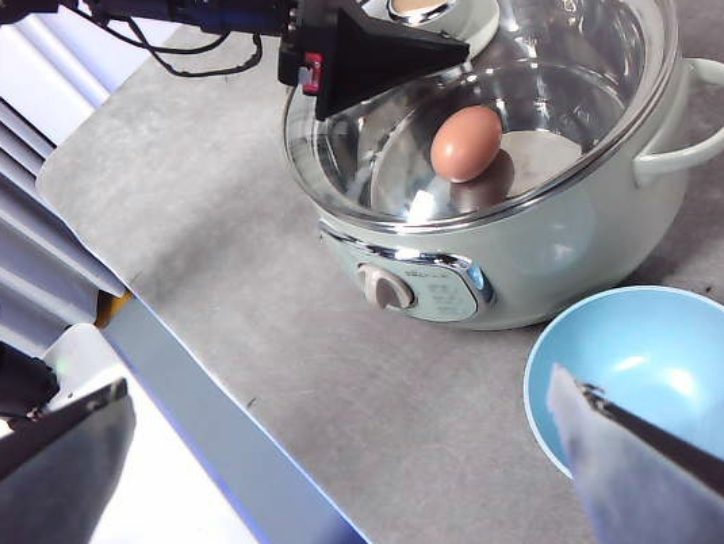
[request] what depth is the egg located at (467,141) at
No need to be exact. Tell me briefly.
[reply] Roughly 0.41 metres from the viewpoint.
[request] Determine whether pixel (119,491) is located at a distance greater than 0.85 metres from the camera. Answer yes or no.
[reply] No
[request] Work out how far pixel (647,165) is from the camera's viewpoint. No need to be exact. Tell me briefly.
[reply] Maybe 0.31 metres.
